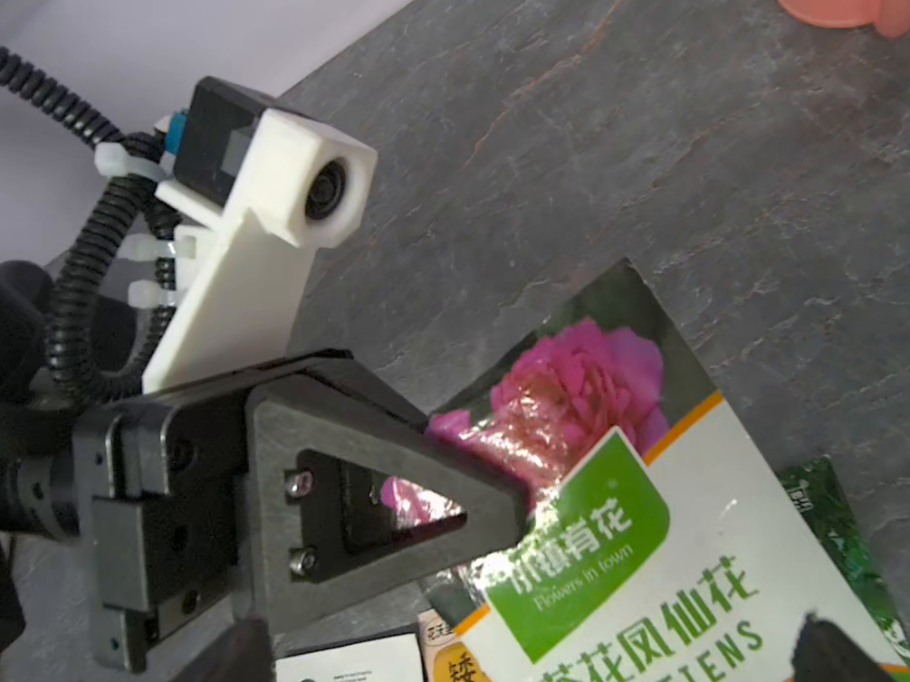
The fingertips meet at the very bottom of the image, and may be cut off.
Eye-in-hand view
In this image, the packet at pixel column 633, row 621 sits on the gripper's right.
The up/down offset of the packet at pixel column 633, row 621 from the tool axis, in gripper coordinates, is 0.046 m down.
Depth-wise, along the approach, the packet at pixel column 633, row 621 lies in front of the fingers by 0.043 m.
